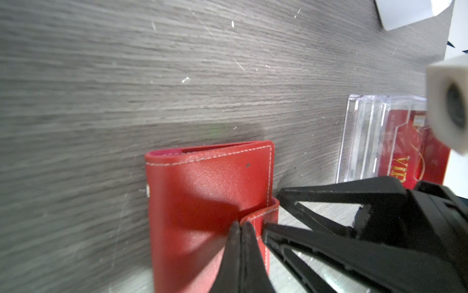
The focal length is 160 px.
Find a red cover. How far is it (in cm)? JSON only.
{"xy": [210, 183], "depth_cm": 7.6}
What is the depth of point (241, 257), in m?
0.07
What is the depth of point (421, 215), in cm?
8.5
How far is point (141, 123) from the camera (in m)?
0.07
